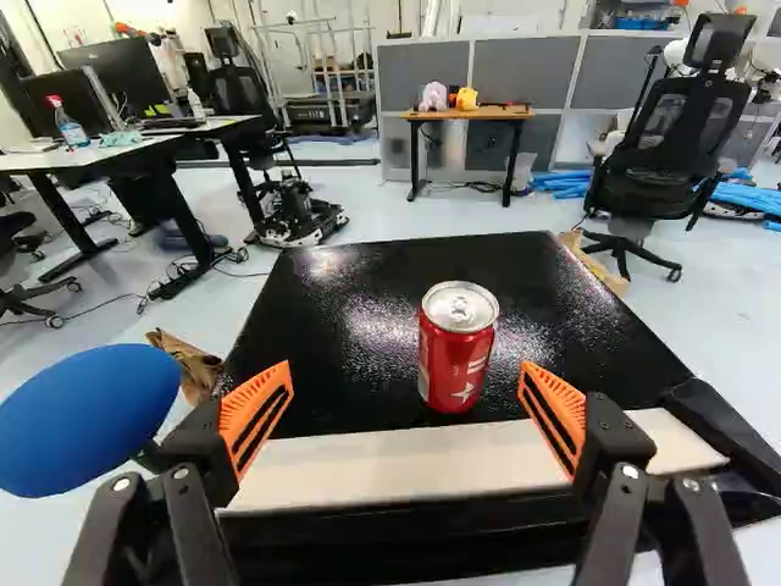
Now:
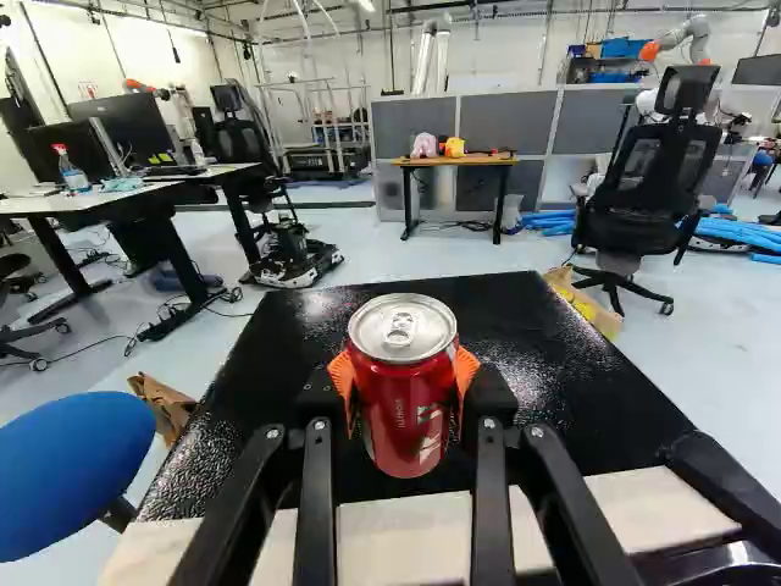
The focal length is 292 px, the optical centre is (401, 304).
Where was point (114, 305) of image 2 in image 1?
[121, 265]
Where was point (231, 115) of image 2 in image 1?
[228, 61]
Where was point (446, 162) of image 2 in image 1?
[456, 116]
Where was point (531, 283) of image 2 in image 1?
[545, 244]
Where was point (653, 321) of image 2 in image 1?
[659, 288]
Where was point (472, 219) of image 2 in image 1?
[482, 179]
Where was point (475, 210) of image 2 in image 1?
[485, 169]
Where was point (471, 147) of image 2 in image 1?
[484, 99]
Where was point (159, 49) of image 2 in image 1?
out of view
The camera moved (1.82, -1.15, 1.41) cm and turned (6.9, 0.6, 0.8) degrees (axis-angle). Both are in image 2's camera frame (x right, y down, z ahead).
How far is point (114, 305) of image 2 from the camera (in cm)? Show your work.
Match in image 1: (121, 265)
Lens distortion: small
Without the rotation = (121, 265) rotated by (-6.9, -0.6, -0.8) degrees = (117, 304)
Shift in x = 117 - 114 = 3 px, too small to triangulate
Depth by eye ≈ 213.2 cm
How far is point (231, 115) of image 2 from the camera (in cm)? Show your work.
Match in image 1: (228, 61)
Lens distortion: small
Without the rotation = (228, 61) rotated by (-6.9, -0.6, -0.8) degrees = (236, 116)
Shift in x = 236 - 231 = 5 px, too small to triangulate
Depth by eye ≈ 207.4 cm
